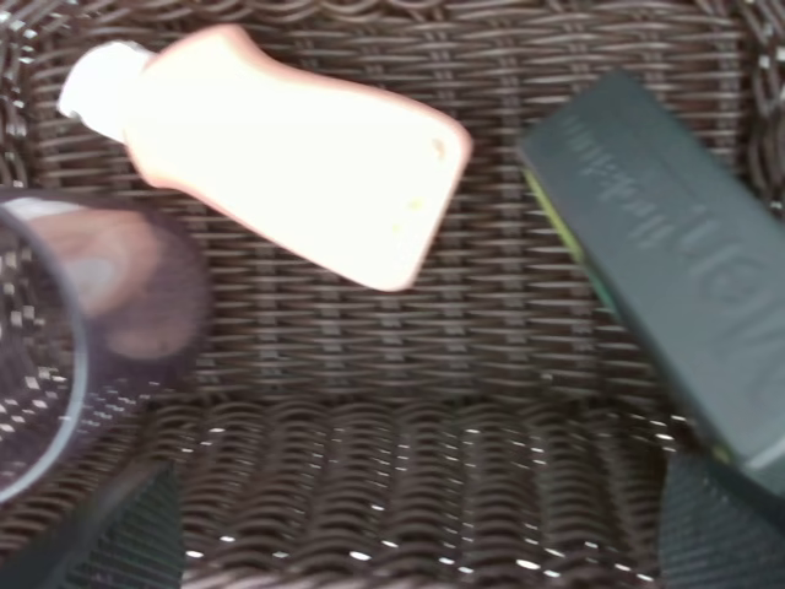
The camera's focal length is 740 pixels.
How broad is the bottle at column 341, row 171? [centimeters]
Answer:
Approx. 4.5 centimeters
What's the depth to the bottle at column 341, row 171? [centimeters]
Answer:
Approx. 20.4 centimeters
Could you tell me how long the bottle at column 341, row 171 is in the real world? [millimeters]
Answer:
Approx. 113 millimeters
